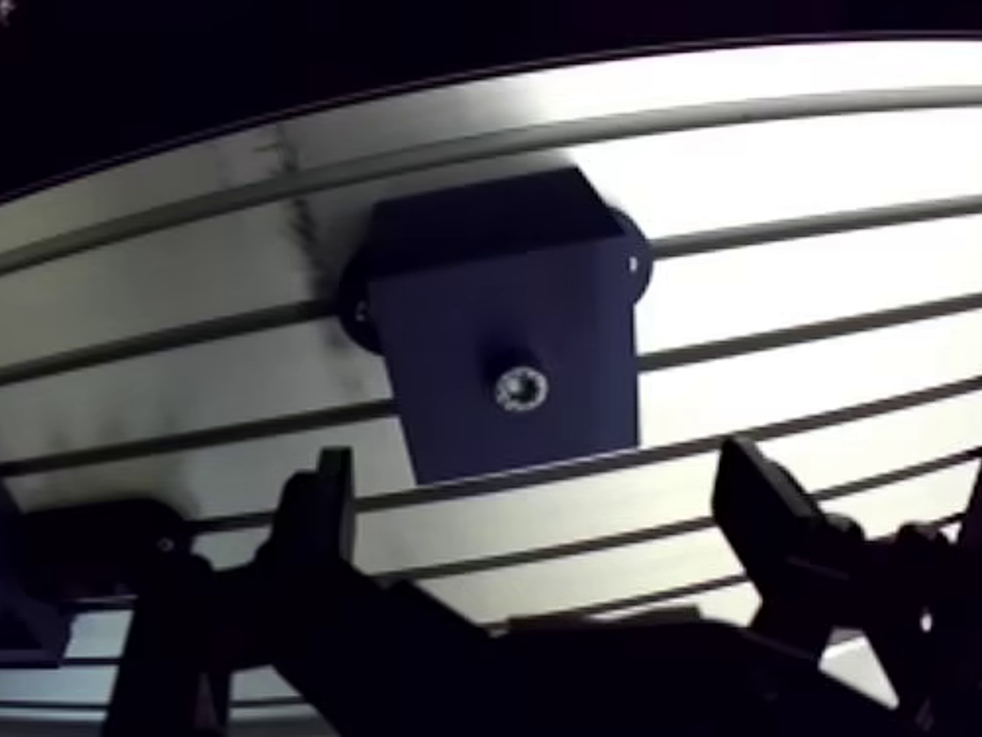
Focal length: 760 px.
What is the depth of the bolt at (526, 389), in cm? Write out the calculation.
True span ~ 1.6 cm
Edges: (494, 389), (547, 389)
Apparent span = 547 - 494 = 53 px
Distance = focal length * true span / apparent span = 760 * 1.6 / 53 = 22.9 cm
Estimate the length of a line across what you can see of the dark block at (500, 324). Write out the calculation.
True span ~ 9.6 cm
Edges: (477, 185), (525, 465)
Apparent span = sqrt((525 - 477)**2 + (465 - 185)**2) = 284 px
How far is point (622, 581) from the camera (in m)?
0.370
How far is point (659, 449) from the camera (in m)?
0.331
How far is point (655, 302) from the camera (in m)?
0.287
